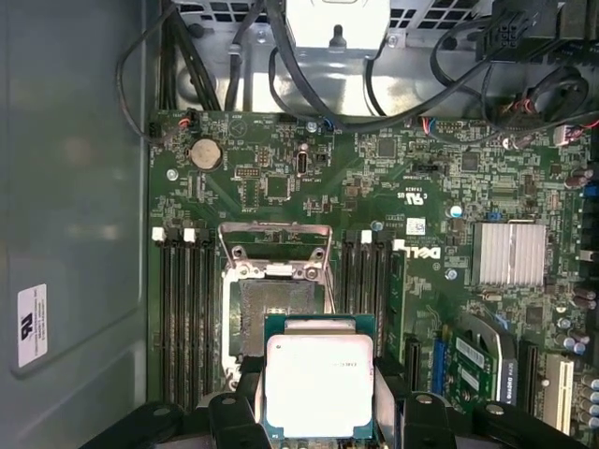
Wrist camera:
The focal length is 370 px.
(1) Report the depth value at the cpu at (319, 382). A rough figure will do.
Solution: roughly 0.14 metres
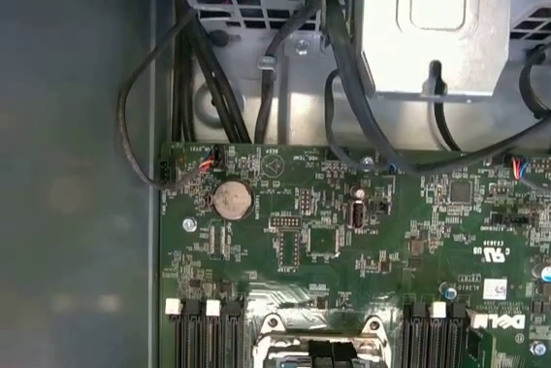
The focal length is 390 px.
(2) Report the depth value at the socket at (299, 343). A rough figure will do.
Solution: roughly 0.21 metres
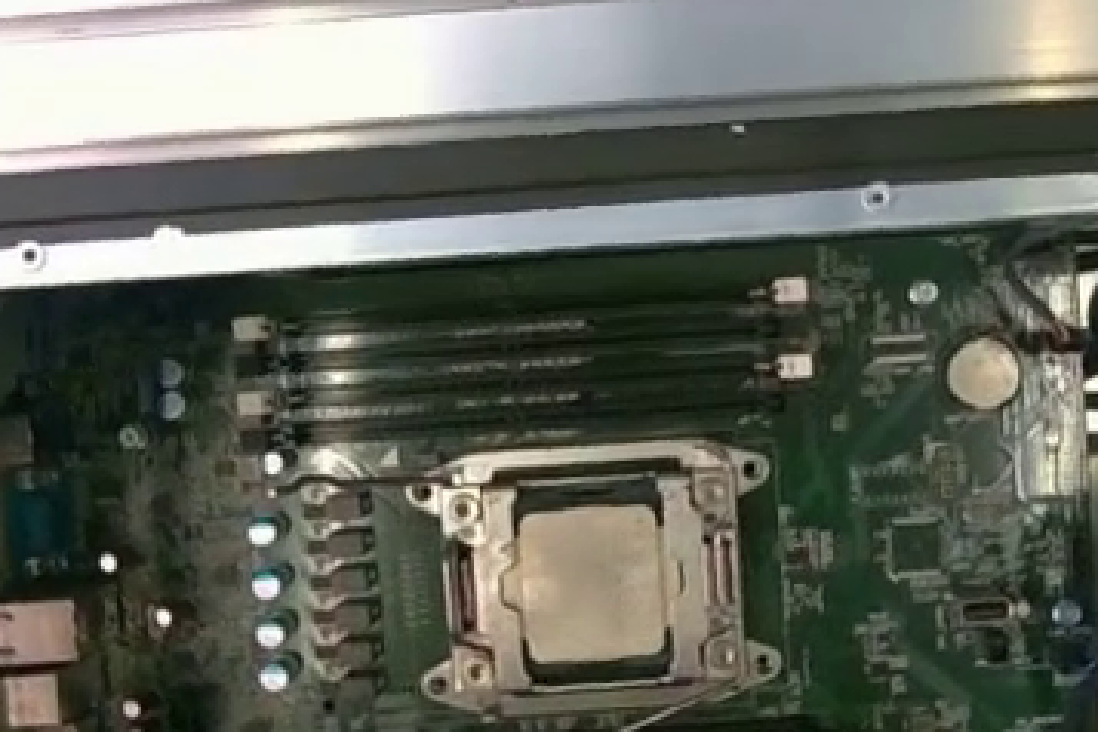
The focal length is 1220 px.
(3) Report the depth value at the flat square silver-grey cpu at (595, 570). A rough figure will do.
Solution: roughly 0.34 metres
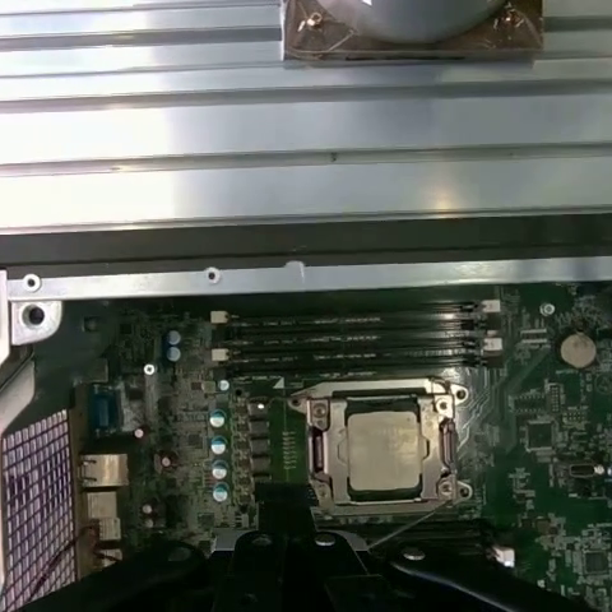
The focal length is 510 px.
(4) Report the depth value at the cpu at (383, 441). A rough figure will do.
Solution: roughly 0.28 metres
